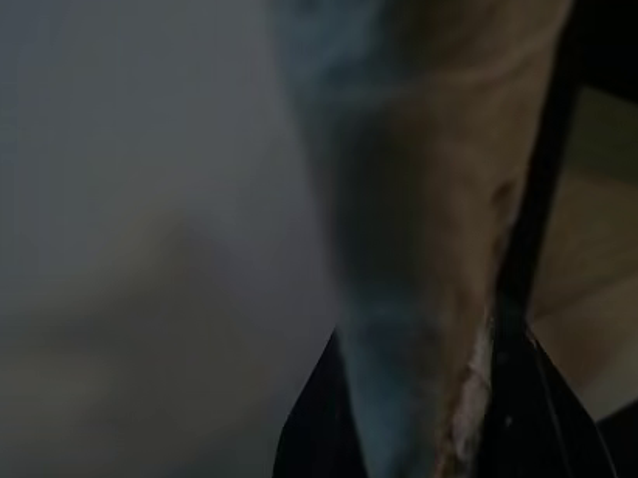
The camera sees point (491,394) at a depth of 69 mm.
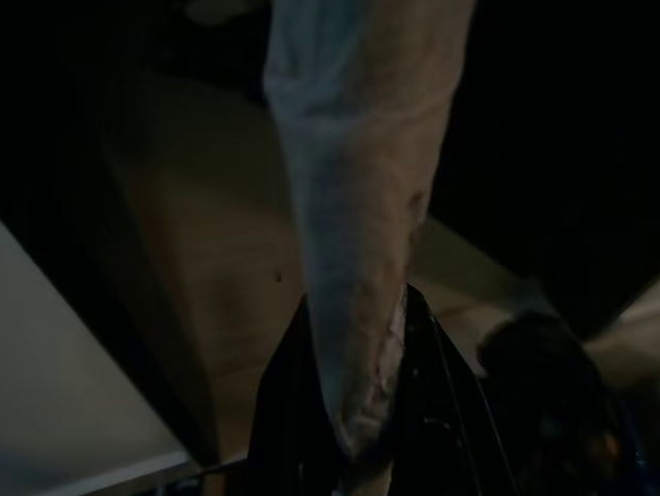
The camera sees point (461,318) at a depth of 906 mm.
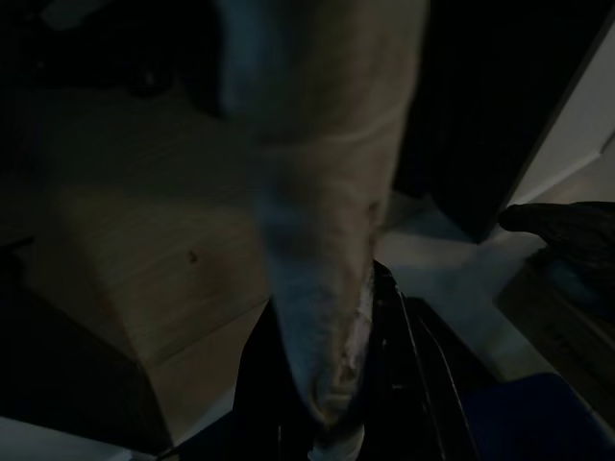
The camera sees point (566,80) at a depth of 559 mm.
